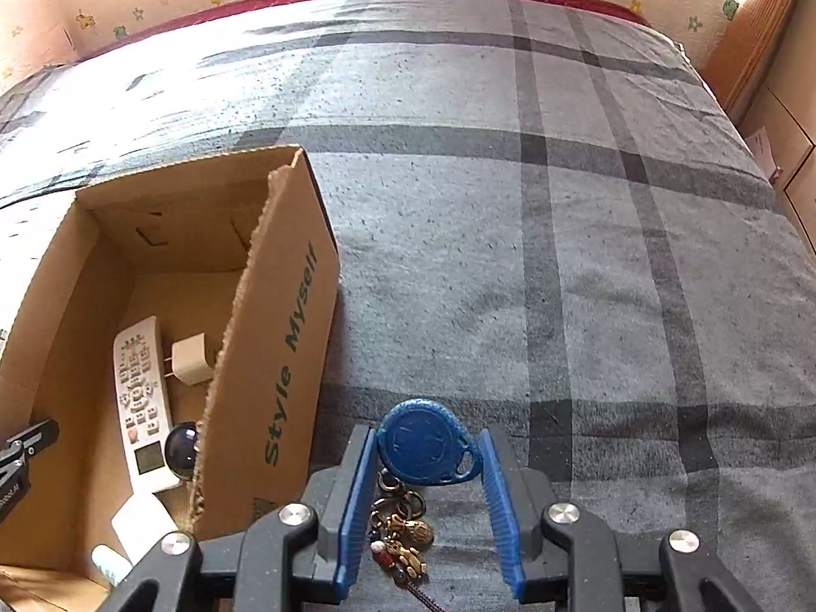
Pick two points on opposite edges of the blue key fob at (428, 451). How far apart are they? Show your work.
Actual size ≈ 2.7 cm
Edge pixels: (422, 399), (433, 485)
Size in pixels = sqrt((433 - 422)^2 + (485 - 399)^2) = 87 px
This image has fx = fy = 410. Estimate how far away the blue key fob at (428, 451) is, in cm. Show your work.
Distance = focal length * actual size / size in pixels = 410 * 2.7 / 87 = 12.7 cm
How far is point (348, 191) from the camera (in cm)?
35.4
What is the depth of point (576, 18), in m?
0.583
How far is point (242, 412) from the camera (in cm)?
15.6
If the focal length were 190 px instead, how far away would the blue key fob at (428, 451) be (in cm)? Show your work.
Distance = focal length * actual size / size in pixels = 190 * 2.7 / 87 = 5.9 cm
